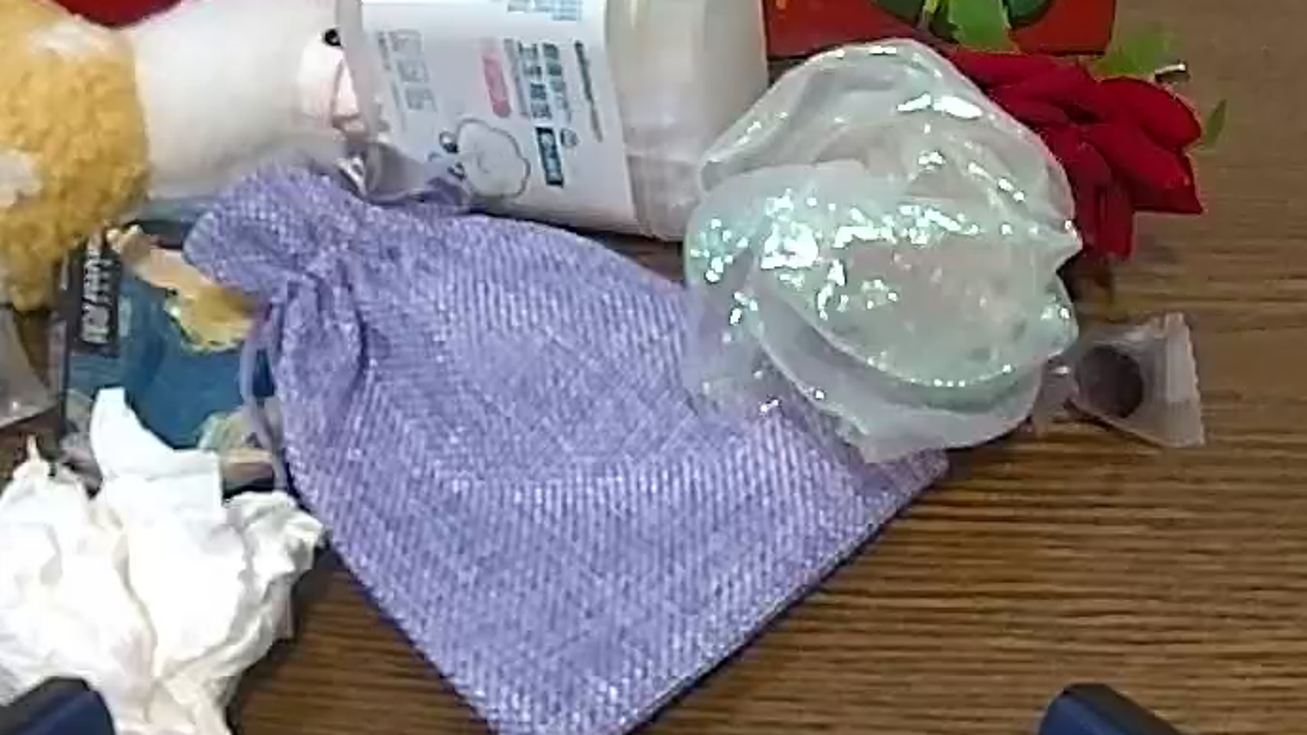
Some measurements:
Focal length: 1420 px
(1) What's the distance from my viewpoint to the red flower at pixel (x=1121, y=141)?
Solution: 24.4 centimeters
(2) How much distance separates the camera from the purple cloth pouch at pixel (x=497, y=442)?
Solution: 25.1 centimeters
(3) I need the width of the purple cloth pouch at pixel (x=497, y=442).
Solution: 7.9 centimeters
